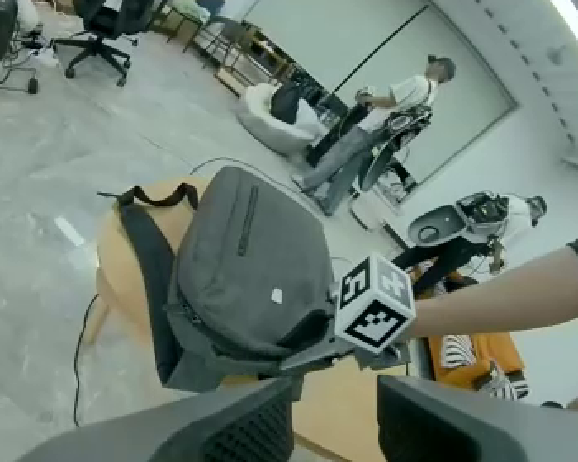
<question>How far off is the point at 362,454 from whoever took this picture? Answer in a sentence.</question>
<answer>The depth is 37.6 cm.</answer>
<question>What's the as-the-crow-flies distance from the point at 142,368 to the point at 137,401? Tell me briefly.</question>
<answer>Roughly 10.1 cm.</answer>
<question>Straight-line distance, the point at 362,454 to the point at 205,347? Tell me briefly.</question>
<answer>Roughly 40.0 cm in a straight line.</answer>
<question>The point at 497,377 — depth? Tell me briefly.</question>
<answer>Maybe 106.4 cm.</answer>
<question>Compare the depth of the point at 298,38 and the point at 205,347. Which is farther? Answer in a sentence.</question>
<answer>That would be the point at 298,38.</answer>
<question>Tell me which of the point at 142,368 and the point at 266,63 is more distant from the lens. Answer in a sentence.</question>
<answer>I'd go with the point at 266,63.</answer>
